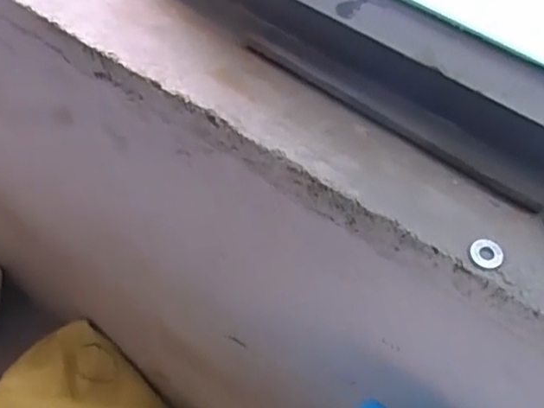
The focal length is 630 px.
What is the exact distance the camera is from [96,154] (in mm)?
559

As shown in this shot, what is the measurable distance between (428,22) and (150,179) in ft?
0.843

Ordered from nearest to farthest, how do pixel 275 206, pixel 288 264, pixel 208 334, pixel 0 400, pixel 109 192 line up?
1. pixel 275 206
2. pixel 288 264
3. pixel 109 192
4. pixel 208 334
5. pixel 0 400

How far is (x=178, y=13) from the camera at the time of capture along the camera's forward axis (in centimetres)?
46.0

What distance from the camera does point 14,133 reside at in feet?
2.118

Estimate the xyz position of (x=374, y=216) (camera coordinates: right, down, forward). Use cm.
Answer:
(6.0, 0.7, 37.1)

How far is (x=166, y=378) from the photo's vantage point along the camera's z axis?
3.369 feet

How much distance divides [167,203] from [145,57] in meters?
0.153

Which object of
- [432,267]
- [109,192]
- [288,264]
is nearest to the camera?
[432,267]

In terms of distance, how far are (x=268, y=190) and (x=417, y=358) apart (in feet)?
0.556

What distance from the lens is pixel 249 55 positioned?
0.438m

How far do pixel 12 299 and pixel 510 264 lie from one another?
1068mm

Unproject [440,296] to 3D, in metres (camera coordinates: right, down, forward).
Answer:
(0.102, 0.056, 0.382)

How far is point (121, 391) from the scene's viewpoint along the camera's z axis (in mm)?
1078

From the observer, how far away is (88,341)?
1.085m

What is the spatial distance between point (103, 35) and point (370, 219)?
22.5cm

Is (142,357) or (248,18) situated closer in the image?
(248,18)

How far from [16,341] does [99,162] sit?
757 millimetres

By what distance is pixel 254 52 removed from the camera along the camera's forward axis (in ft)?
1.442

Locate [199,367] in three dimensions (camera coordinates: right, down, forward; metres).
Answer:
(-0.098, 0.222, 0.860)

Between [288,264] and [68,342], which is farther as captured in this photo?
[68,342]

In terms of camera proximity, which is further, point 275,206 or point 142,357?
point 142,357

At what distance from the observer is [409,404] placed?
20.86 inches
